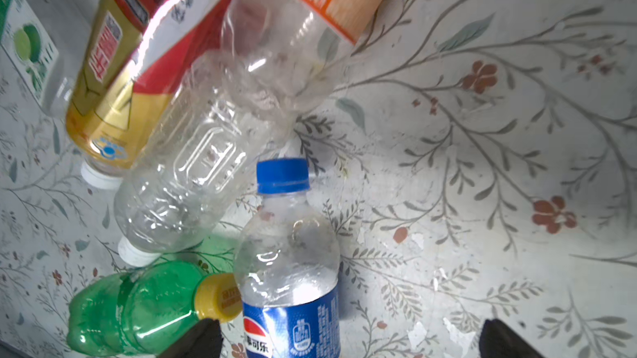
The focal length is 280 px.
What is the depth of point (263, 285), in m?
0.141
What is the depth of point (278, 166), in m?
0.153
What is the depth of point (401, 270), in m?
0.173
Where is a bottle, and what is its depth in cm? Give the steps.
Position in the image: (287, 257)
Opposite edges: (242, 297), (337, 291)
Size in pixels = √((337 − 242)² + (297 − 291)²) = 95 px
Actual size ≈ 5.2 cm
Distance = focal length × actual size / size in pixels = 280 × 5.2 / 95 = 15.3 cm
